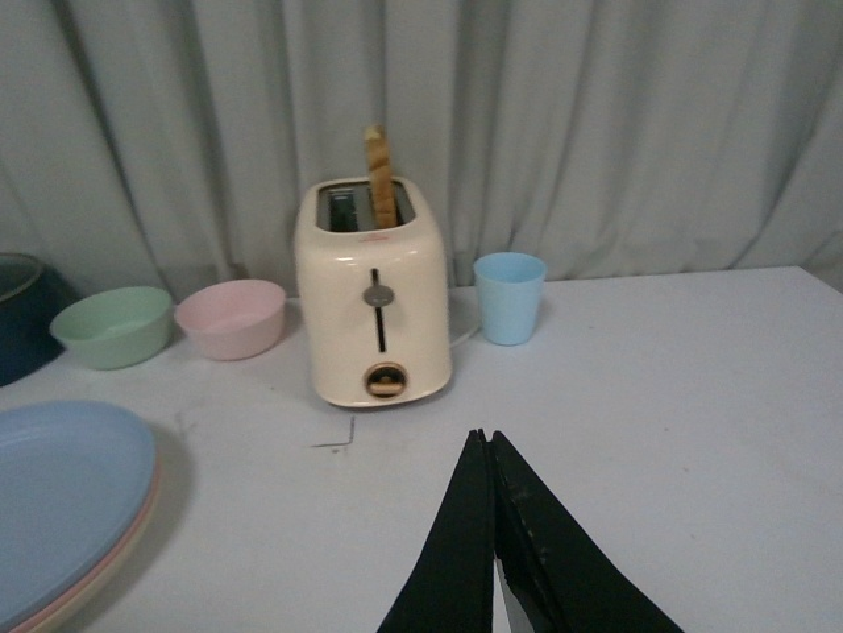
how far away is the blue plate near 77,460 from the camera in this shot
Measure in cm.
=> around 43.9 cm
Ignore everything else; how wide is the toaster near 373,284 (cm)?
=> around 12.7 cm
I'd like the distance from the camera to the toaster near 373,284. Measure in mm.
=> around 418 mm
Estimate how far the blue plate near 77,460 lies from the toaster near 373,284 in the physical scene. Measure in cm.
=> around 29.4 cm
